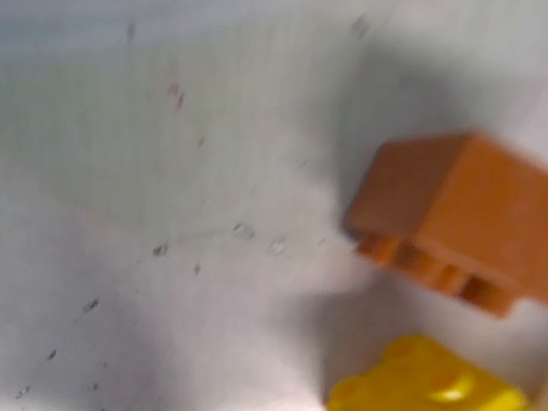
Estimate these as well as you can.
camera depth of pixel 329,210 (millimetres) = 115
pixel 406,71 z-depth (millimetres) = 117
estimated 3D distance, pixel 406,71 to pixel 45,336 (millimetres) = 105
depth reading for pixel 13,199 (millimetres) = 96
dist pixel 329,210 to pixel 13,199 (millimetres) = 78
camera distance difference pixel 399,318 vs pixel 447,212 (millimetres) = 34
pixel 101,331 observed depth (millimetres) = 103
